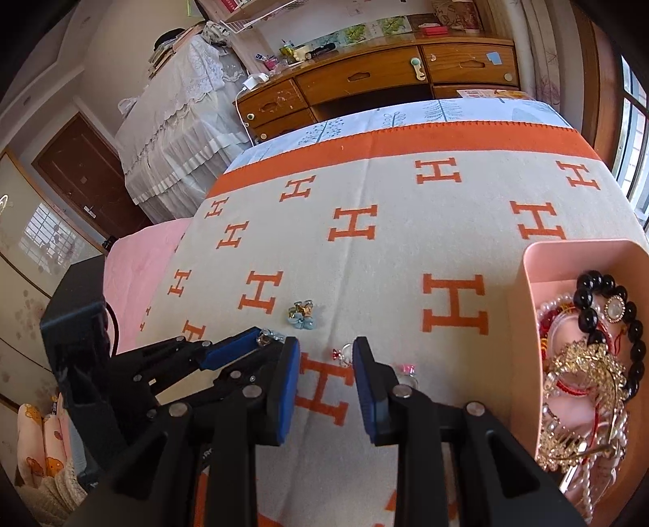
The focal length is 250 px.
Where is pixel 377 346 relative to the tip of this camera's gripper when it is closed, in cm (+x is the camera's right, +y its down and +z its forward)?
(3.4, 0.9, 3.3)

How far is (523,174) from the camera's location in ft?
0.568

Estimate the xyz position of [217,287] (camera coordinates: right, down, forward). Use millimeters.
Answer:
(-127, 9, 272)

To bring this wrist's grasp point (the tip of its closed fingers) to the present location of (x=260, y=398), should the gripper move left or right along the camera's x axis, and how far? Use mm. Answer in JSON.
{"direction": "left", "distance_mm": 23}

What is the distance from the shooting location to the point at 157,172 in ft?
4.251

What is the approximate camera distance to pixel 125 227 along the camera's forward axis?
7.138ft

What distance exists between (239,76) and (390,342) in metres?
1.443

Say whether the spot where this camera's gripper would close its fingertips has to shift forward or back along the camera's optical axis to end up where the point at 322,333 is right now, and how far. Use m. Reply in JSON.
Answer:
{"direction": "forward", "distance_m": 0.056}

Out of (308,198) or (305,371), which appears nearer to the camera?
(305,371)

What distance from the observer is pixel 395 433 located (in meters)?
0.067

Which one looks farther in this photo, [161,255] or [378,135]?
[161,255]

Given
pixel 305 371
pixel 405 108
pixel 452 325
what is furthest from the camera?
pixel 405 108

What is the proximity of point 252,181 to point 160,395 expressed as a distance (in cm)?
35.0

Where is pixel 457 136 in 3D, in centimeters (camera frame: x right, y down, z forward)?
(16.4, -17.8, 23.8)

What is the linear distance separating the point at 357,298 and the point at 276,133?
3.653 feet

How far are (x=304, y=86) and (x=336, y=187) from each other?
0.835 meters

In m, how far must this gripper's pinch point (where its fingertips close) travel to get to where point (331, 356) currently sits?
0.047

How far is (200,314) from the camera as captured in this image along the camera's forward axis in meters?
0.261

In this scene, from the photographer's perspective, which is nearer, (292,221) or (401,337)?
(401,337)

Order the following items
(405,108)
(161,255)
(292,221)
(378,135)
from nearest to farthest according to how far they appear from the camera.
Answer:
(292,221) < (378,135) < (405,108) < (161,255)

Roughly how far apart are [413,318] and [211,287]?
0.752 ft

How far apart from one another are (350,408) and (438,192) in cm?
19.9

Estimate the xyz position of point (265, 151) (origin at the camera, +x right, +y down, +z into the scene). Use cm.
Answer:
(-12.1, -25.8, 44.4)

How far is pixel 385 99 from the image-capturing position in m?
0.755

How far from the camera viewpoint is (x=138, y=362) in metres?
0.140

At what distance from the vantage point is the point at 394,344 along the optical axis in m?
0.158

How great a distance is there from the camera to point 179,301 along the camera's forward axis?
29.7cm
